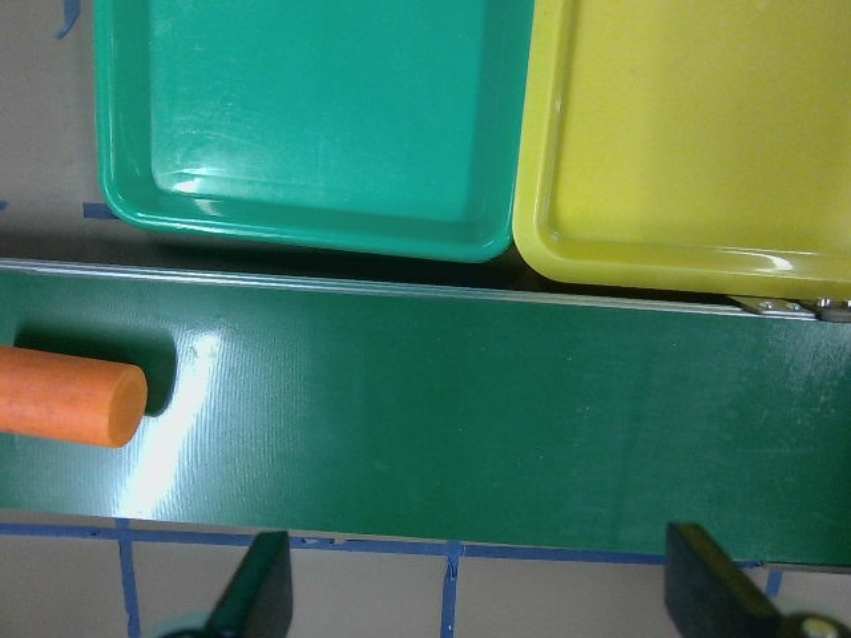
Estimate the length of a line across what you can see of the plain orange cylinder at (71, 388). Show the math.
Physical span ≈ 4.4 cm
Edges: (64, 440), (76, 356)
Span in pixels = √((76 − 64)² + (440 − 356)²) = 85 px
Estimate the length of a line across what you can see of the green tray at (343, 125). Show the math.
Physical span ≈ 24.4 cm
Edges: (99, 130), (519, 130)
Span in pixels = 519 − 99 = 420 px
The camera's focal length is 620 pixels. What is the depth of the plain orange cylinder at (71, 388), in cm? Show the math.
Depth = focal length × physical span ÷ span in pixels = 620 × 4.4 ÷ 85 = 32.1 cm
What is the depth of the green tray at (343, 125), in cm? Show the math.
Depth = focal length × physical span ÷ span in pixels = 620 × 24.4 ÷ 420 = 36.0 cm
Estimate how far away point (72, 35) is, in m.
0.368
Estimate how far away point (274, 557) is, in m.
0.132
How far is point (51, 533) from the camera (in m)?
0.461
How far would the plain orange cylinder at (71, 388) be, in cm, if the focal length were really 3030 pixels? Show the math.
Depth = focal length × physical span ÷ span in pixels = 3030 × 4.4 ÷ 85 = 156.8 cm
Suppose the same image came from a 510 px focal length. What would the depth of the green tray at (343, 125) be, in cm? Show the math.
Depth = focal length × physical span ÷ span in pixels = 510 × 24.4 ÷ 420 = 29.6 cm
